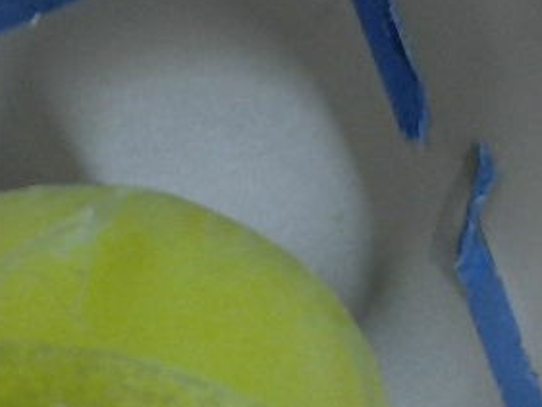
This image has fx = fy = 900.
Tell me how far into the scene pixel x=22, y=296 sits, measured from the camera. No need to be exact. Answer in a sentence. The estimated depth of pixel x=22, y=296 from the camera is 12 centimetres.
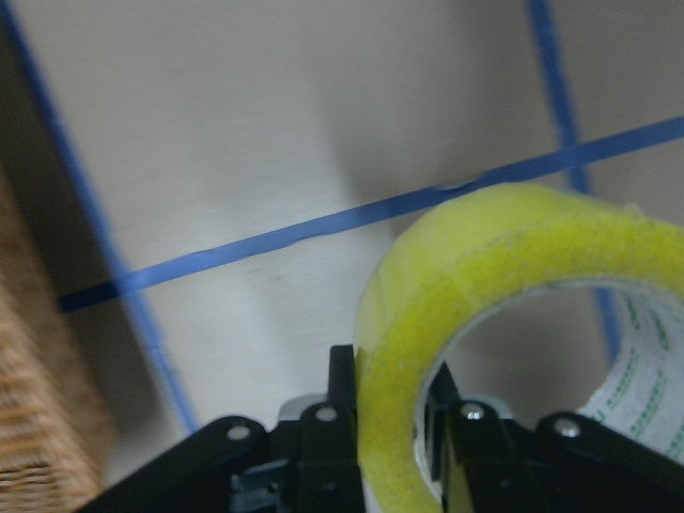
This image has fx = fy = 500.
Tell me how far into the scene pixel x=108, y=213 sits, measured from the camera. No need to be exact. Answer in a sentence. The estimated depth of pixel x=108, y=213 from the camera is 26 centimetres.
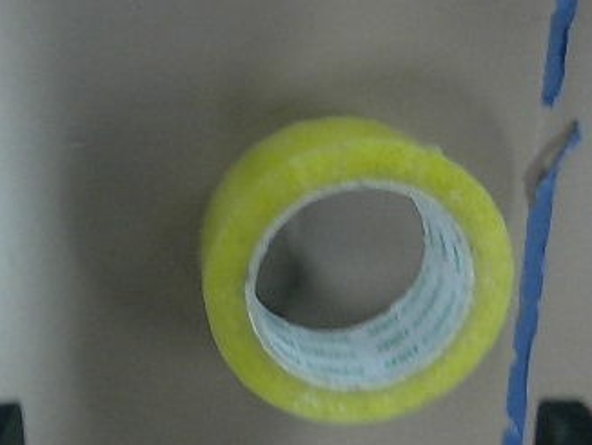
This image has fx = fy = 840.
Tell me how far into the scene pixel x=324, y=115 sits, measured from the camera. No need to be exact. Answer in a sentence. The estimated depth of pixel x=324, y=115 from the camera is 35 centimetres.
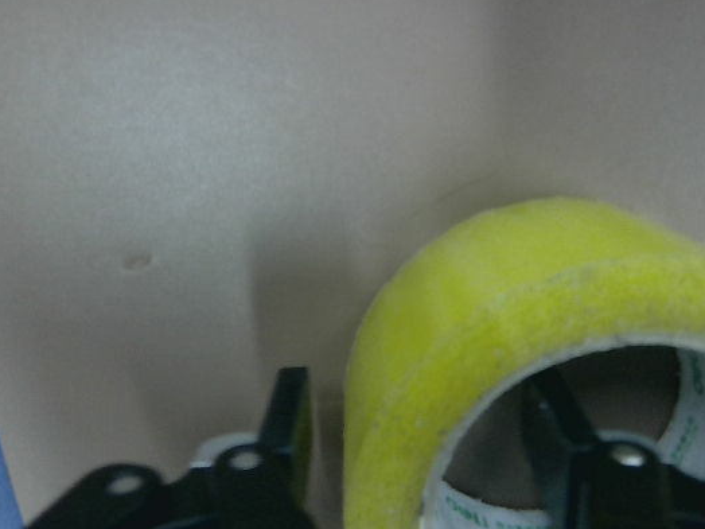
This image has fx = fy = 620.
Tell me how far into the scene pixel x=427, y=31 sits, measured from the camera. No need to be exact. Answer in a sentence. The estimated depth of pixel x=427, y=31 from the camera is 16 centimetres.
